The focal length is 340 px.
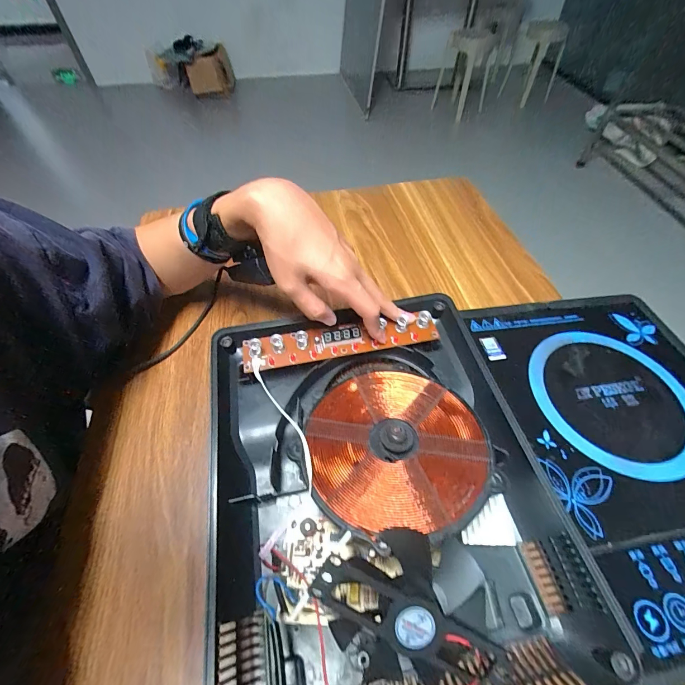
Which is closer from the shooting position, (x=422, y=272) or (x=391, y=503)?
(x=391, y=503)

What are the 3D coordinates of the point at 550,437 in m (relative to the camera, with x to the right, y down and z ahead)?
(0.202, 0.092, 0.327)

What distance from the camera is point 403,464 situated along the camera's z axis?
272 mm

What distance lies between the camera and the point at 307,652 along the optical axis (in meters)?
0.24

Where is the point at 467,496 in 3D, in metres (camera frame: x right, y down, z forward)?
(0.094, 0.116, 0.252)

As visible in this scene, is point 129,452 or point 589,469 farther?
point 129,452

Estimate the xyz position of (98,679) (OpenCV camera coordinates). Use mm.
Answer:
(-178, 246, 245)

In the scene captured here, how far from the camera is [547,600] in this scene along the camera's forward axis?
0.852 ft

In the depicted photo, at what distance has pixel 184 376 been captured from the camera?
15.63 inches

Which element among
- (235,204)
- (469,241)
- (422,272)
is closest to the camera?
(235,204)

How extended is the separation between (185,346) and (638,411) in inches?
20.30

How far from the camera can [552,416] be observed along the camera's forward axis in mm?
343

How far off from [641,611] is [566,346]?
0.24 metres

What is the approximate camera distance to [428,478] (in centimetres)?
26.3

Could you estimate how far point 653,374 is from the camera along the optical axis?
1.227ft

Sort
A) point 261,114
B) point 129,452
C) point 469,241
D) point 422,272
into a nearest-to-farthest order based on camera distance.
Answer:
1. point 129,452
2. point 422,272
3. point 469,241
4. point 261,114

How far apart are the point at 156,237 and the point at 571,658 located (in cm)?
51.7

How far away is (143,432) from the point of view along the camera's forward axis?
0.36 metres

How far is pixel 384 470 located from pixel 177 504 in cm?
19.7

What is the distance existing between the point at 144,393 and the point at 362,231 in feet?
1.31

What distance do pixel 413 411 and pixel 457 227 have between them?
39.9 cm

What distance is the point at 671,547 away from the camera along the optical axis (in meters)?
0.28

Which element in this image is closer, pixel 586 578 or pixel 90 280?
pixel 586 578
